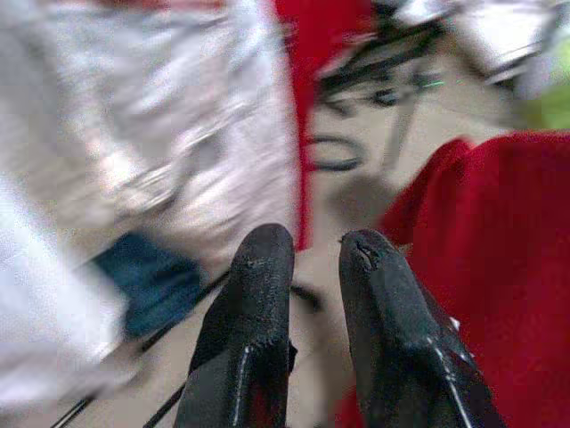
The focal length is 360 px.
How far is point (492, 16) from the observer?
42.9 centimetres

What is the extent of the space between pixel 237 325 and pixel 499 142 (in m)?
0.248

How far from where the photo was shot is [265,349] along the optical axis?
0.193 ft

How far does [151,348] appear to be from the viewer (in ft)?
2.821

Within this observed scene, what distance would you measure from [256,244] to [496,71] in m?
0.455

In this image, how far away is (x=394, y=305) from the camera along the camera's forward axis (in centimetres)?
6.3

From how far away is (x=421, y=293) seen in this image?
0.068 meters

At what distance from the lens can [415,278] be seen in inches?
2.85

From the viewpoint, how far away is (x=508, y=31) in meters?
0.414

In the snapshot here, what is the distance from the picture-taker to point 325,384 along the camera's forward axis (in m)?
0.826

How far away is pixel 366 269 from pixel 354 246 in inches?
0.42

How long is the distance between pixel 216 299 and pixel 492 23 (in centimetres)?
50.4

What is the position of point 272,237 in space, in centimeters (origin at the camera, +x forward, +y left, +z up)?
(8.8, 0.4, -0.5)

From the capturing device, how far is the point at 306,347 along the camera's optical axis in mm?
871

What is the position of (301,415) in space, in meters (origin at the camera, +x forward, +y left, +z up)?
(0.787, -0.030, -0.439)

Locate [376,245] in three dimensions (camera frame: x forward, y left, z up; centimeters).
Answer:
(8.1, -2.0, -0.7)

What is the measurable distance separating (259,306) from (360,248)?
0.029m
